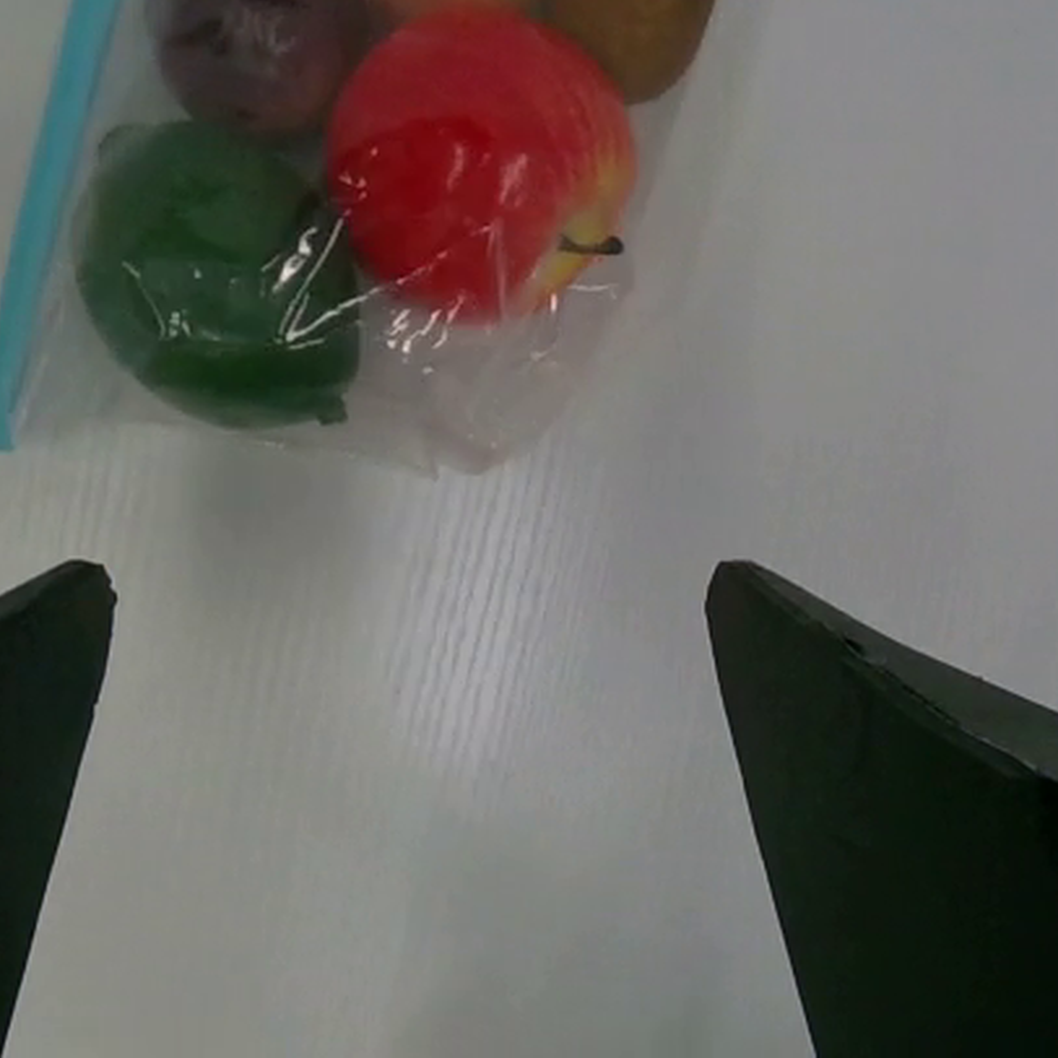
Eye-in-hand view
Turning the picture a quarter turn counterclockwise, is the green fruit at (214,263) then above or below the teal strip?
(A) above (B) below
(A) above
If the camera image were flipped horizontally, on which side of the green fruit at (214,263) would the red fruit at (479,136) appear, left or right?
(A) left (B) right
(A) left
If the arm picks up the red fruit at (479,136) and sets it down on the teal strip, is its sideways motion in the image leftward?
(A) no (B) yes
(B) yes
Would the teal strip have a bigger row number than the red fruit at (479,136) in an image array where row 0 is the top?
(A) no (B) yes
(B) yes
